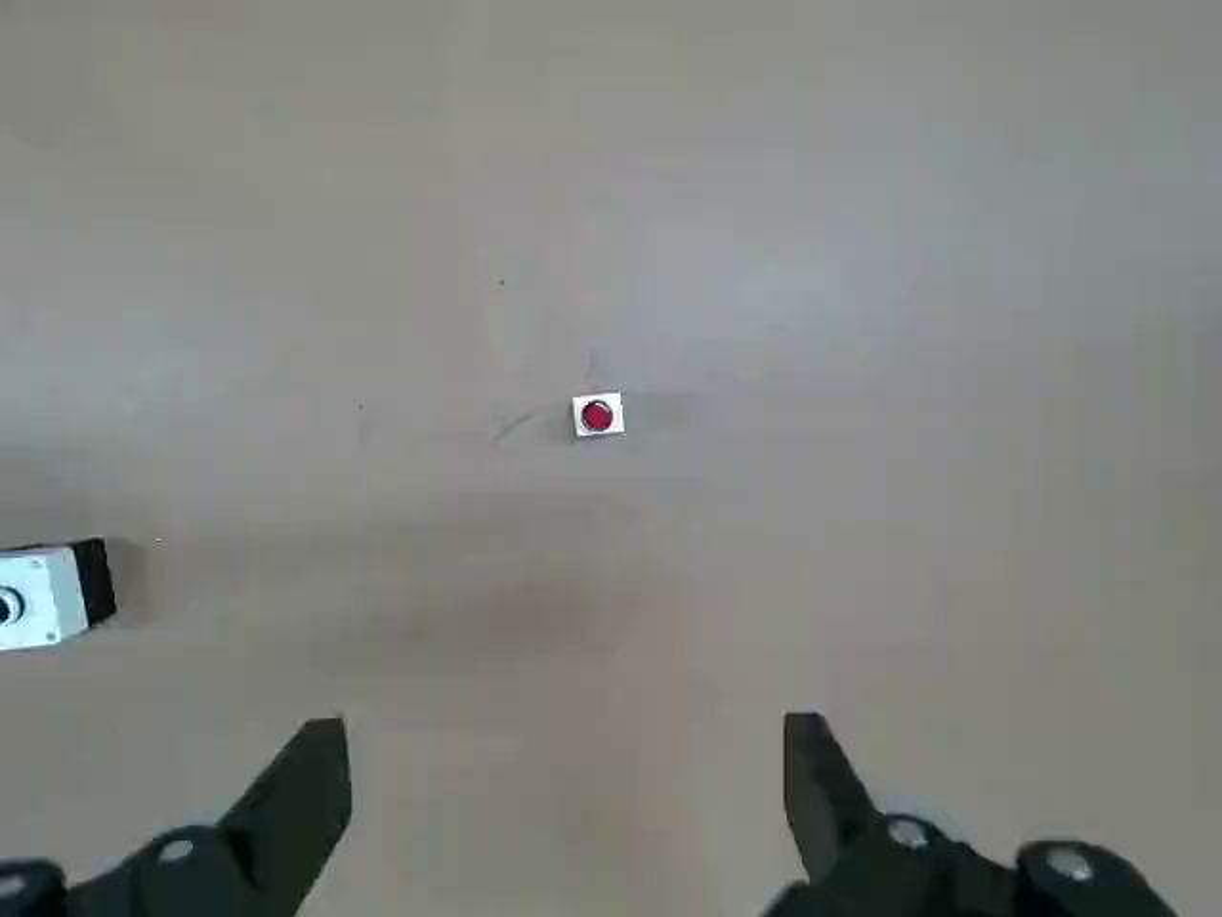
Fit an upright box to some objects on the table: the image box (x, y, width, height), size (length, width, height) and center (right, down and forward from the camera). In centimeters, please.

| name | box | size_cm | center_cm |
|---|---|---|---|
| white cube with red dot | [573, 392, 51, 45] | [4.1, 3.3, 6.9] | [-1.2, -3.4, 57.8] |

